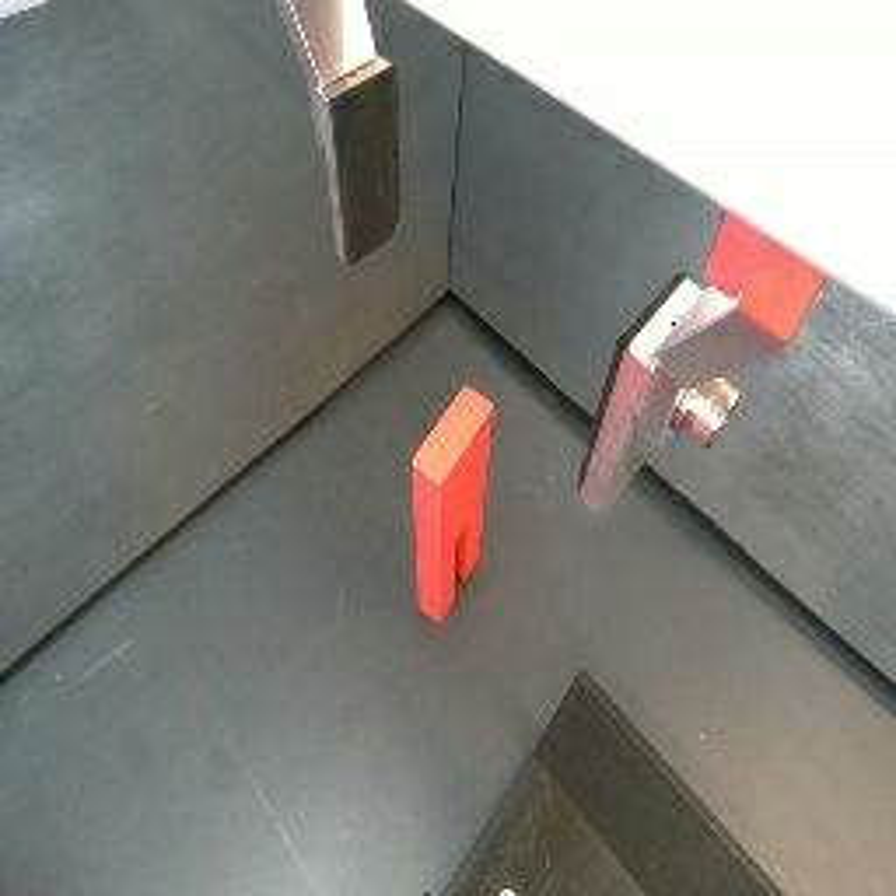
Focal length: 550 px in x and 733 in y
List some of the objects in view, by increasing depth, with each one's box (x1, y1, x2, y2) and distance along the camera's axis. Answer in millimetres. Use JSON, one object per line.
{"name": "red arch block", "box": [413, 385, 494, 623], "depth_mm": 223}
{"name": "black plastic tray", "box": [448, 672, 780, 896], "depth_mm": 245}

